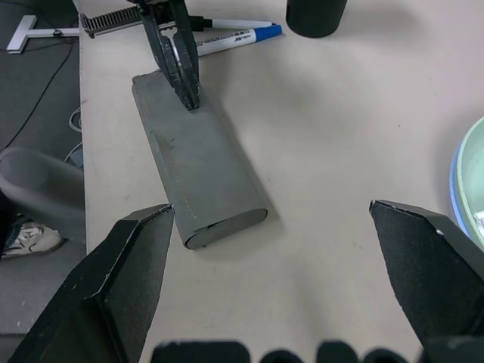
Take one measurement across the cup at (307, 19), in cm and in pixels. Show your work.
Actual size ≈ 5.3 cm
Opposite edges: (285, 19), (340, 19)
Size in pixels = 340 - 285 = 55 px
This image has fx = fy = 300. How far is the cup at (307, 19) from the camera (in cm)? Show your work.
Depth = focal length × actual size / size in pixels = 300 × 5.3 / 55 = 28.9 cm
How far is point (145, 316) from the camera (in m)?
0.08
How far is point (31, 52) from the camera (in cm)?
119.6
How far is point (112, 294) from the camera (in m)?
0.06
